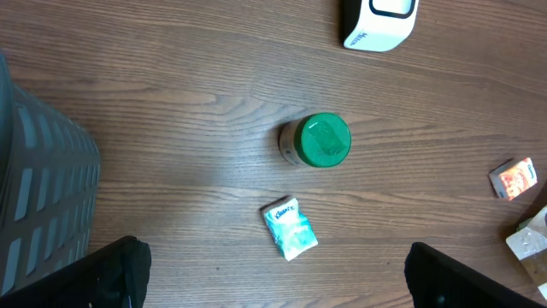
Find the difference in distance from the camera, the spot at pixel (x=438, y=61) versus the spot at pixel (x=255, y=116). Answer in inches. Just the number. 3.5
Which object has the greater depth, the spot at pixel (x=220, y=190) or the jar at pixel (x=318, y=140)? spot at pixel (x=220, y=190)
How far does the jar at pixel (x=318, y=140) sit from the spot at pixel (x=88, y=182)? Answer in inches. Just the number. 9.6
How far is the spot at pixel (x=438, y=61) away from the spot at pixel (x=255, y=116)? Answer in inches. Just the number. 13.4
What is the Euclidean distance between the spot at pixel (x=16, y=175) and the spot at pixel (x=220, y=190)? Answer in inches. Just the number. 9.9
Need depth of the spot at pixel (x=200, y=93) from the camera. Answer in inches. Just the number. 14.5
